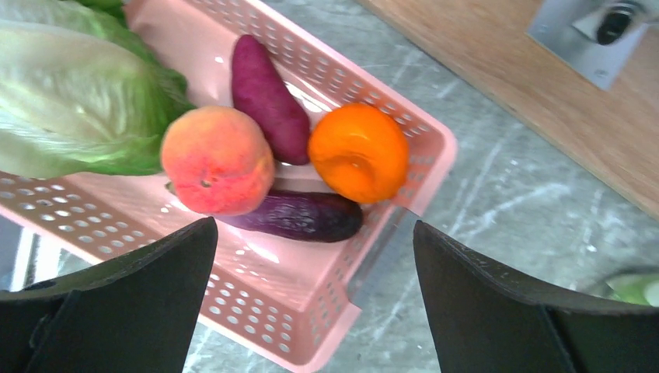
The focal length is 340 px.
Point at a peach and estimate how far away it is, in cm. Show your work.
Position in the image: (216, 153)
Edge pixels: (192, 110), (244, 213)
Size in the image = √((244 - 192)² + (213 - 110)²) = 115 px
Actual size ≈ 7.4 cm
Distance from the camera = focal length × actual size / size in the image = 340 × 7.4 / 115 = 21.9 cm
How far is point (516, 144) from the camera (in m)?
0.334
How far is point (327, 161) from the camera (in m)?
0.265
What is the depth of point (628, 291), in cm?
32.0
